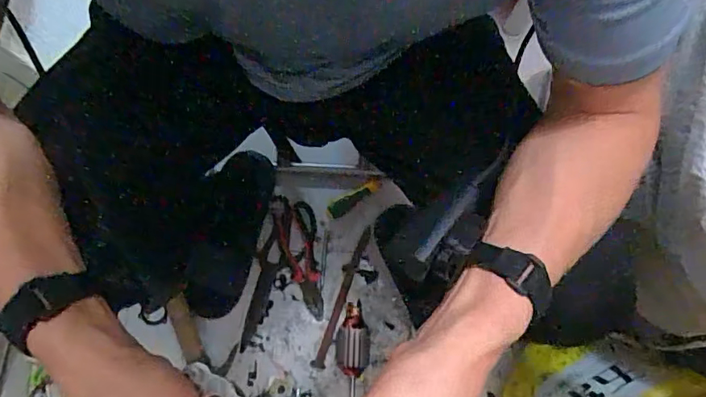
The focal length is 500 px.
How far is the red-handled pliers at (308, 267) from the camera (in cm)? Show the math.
Opposite edges: (286, 197), (313, 316)
Real size parallel to the image plane ~ 21.0 cm
Size in the image = sqrt((313 - 286)**2 + (316 - 197)**2) = 122 px
Distance = focal length * real size / size in the image = 500 * 21.0 / 122 = 86.1 cm
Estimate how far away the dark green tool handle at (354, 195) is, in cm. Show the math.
Opposite edges: (328, 214), (380, 179)
Real size parallel to the image plane ~ 11.1 cm
Size in the image = sqrt((380 - 328)**2 + (214 - 179)**2) = 63 px
Distance = focal length * real size / size in the image = 500 * 11.1 / 63 = 88.1 cm
